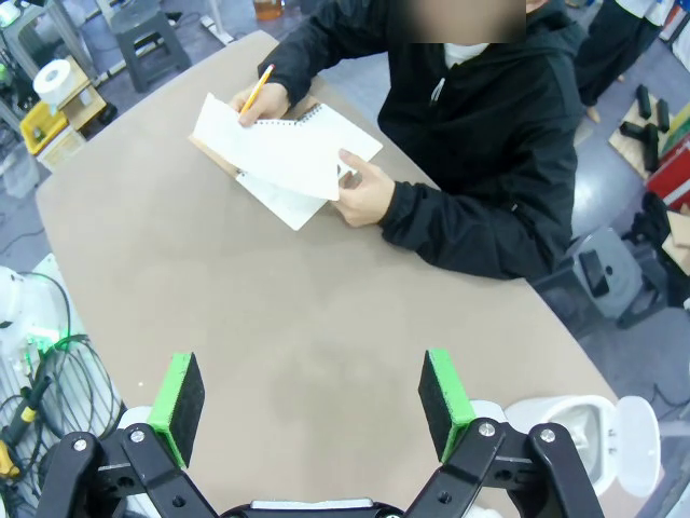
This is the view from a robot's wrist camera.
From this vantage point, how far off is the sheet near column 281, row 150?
Its depth is about 21.2 in.
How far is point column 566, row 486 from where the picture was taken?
It's roughly 2.8 in from the lens.
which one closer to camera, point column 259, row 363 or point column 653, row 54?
Point column 259, row 363 is closest.
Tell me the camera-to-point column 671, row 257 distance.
Estimated at 40.6 in.
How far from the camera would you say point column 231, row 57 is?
Roughly 27.9 in from the viewpoint.
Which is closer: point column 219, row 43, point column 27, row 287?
I'd say point column 27, row 287.
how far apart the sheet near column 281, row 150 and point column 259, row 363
It comes to 11.9 in.
